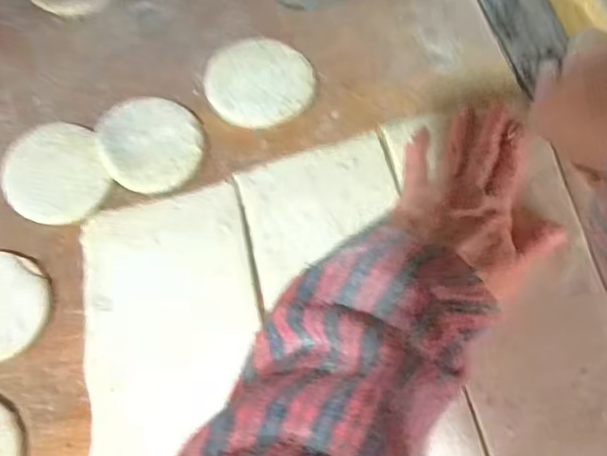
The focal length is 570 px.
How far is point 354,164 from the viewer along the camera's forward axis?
16.00 inches

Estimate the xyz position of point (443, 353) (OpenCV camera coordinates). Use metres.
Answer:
(0.066, 0.059, 0.271)

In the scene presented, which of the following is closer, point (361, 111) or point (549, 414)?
point (549, 414)

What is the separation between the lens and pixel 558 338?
36.3cm

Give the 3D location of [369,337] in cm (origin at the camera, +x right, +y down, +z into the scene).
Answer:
(2.8, 4.7, 24.5)

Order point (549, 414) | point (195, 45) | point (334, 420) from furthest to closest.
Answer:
point (195, 45) > point (549, 414) > point (334, 420)

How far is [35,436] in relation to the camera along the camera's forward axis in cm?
36.5

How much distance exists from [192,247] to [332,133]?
13.3 cm

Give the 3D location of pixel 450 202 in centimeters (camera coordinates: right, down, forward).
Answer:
(9.4, -1.6, 36.4)

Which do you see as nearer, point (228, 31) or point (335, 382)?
point (335, 382)

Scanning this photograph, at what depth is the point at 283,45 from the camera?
44.1 cm

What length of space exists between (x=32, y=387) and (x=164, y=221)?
0.14m

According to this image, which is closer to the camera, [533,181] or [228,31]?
[533,181]

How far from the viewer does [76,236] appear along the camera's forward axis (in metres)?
0.41

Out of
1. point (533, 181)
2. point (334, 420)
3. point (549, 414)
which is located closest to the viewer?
point (334, 420)

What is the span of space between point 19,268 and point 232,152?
16.7cm

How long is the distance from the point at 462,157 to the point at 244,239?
159mm

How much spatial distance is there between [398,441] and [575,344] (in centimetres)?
19.1

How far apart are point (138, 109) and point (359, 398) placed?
29.2 centimetres

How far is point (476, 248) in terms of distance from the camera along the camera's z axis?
1.143 ft

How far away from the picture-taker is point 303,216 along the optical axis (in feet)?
1.30

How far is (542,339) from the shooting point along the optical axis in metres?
0.36

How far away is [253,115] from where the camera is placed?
1.387ft
